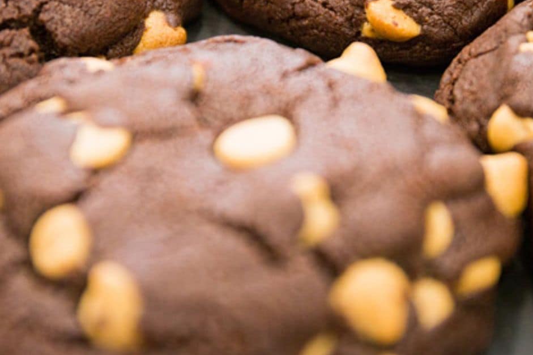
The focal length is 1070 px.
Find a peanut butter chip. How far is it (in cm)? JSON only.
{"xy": [111, 308], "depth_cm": 12.4}
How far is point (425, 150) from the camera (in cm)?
13.8
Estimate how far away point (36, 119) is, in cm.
14.0
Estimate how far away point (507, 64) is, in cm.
15.1
